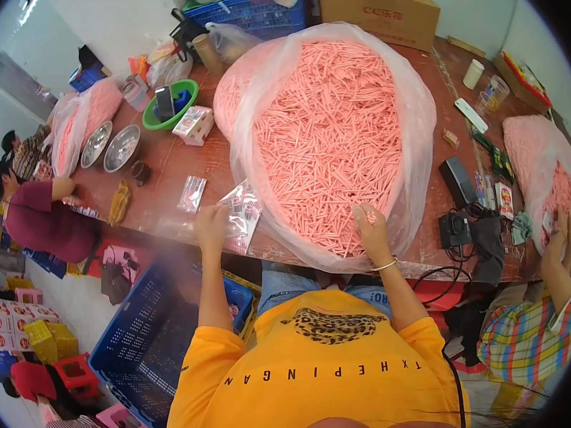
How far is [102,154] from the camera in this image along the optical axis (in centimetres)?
63.8

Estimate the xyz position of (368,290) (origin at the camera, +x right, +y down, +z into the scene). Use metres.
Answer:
(0.242, 0.220, 0.575)

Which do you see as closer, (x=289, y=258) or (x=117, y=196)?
(x=289, y=258)

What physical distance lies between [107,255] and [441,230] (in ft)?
4.292

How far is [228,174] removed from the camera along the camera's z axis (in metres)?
0.568

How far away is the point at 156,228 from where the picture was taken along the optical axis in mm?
555

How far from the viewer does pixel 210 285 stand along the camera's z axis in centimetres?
40.8

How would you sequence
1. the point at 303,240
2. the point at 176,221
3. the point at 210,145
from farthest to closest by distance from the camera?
the point at 210,145, the point at 176,221, the point at 303,240

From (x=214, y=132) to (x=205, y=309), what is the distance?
1.661ft

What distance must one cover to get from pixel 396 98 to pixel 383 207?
25.5cm

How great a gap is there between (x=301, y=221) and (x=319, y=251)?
0.082 metres

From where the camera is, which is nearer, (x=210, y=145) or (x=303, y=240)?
(x=303, y=240)

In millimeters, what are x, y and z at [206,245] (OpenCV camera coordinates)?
(-164, 66, 433)

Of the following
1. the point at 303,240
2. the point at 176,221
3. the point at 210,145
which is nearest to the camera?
the point at 303,240

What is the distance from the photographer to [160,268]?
73.3 cm

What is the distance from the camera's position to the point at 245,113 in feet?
1.525

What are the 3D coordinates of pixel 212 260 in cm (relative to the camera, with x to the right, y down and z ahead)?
(-14.8, 9.6, 42.4)

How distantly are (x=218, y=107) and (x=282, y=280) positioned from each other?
20.47 inches

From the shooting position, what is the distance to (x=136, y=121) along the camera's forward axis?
74.7cm

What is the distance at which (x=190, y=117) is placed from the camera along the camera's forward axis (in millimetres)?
558

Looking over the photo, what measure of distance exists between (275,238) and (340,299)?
0.209 metres

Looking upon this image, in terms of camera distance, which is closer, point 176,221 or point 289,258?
point 289,258

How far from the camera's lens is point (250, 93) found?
460mm
